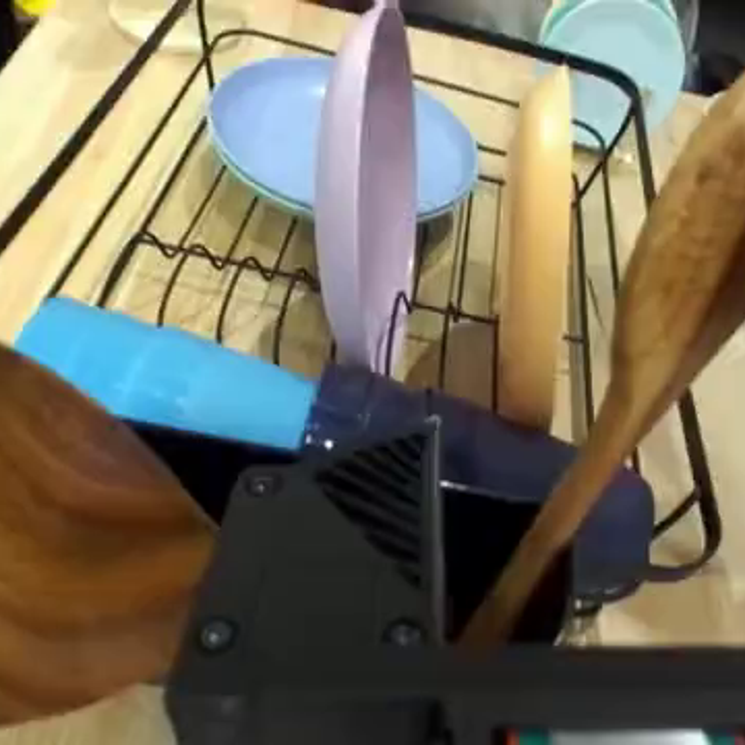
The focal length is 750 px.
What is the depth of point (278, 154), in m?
0.492
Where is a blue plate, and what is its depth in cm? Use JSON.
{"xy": [267, 100], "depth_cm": 51.1}
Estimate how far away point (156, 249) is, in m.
0.438
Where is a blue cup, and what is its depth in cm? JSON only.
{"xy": [160, 375], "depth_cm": 27.6}
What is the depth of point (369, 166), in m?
0.398
